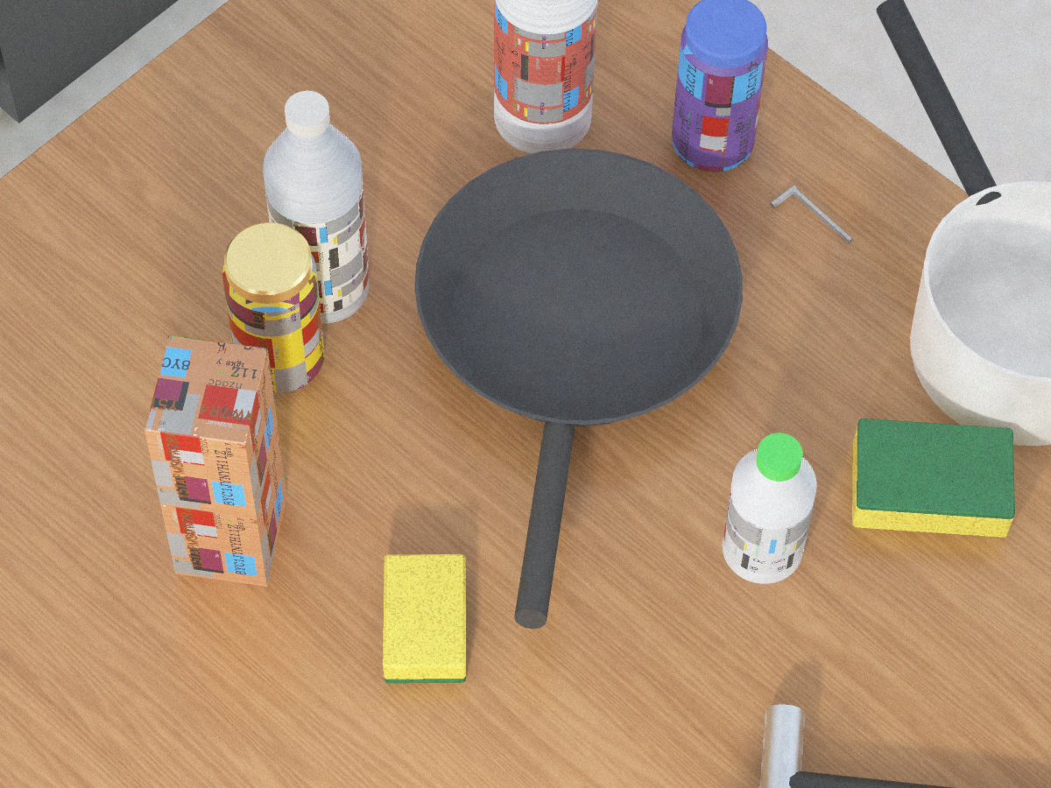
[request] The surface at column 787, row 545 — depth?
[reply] approximately 190 centimetres
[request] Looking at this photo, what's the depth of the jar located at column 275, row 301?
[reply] approximately 191 centimetres
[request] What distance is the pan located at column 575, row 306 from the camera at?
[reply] approximately 206 centimetres
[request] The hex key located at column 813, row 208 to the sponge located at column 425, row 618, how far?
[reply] approximately 46 centimetres
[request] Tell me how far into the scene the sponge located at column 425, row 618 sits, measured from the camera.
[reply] approximately 190 centimetres
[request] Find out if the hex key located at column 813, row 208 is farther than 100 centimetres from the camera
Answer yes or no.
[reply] yes
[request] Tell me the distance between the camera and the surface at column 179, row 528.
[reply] approximately 188 centimetres
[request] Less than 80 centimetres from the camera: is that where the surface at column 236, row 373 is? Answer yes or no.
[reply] no
